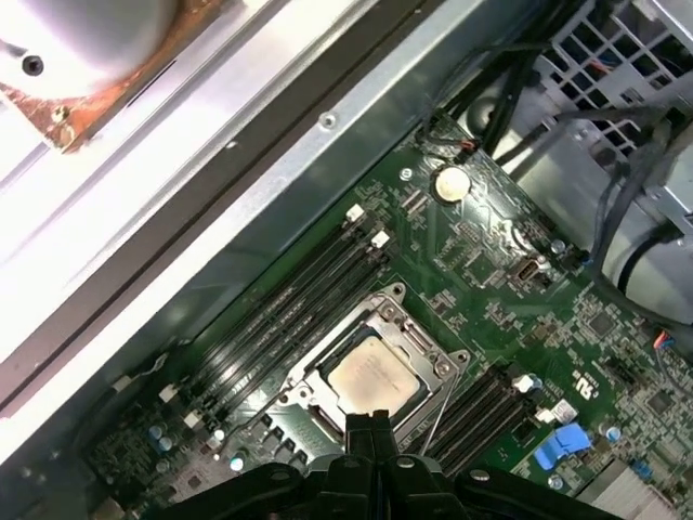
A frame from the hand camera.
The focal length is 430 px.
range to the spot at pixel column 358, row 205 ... 24.0 cm
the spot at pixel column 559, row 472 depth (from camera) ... 25.5 cm
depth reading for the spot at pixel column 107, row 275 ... 10.8 cm
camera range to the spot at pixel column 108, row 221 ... 28.1 cm
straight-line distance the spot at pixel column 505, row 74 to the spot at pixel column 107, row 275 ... 26.4 cm
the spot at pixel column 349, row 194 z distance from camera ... 25.8 cm
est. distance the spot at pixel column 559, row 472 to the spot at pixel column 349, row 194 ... 20.9 cm
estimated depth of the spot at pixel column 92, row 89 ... 26.9 cm
